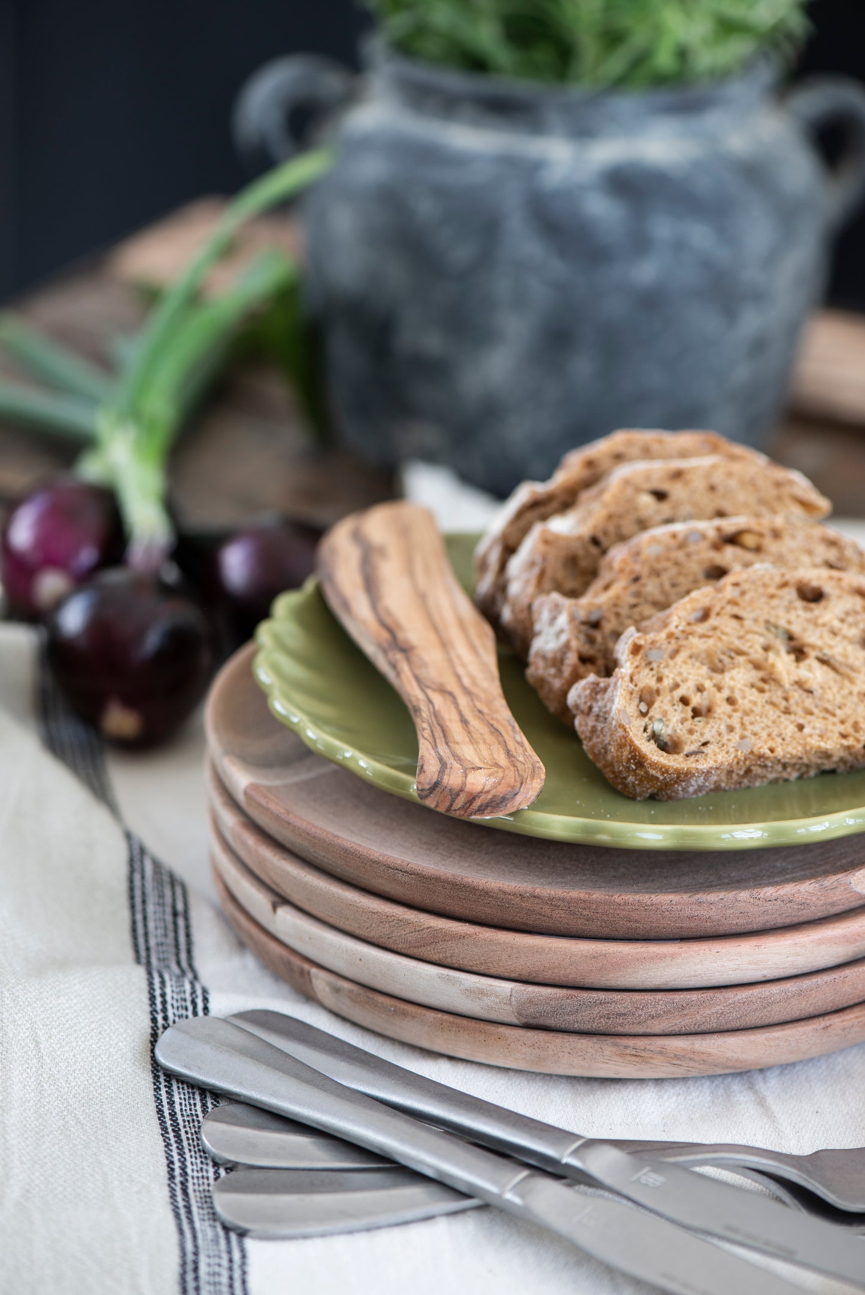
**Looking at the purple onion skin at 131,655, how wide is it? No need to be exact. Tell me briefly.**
Approximately 6 centimetres.

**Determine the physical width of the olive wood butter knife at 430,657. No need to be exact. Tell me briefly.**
3 centimetres wide.

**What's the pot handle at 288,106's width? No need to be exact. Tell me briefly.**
Looks like 4 centimetres.

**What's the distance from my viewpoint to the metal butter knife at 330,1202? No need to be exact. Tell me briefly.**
The camera is 50 centimetres from the metal butter knife at 330,1202.

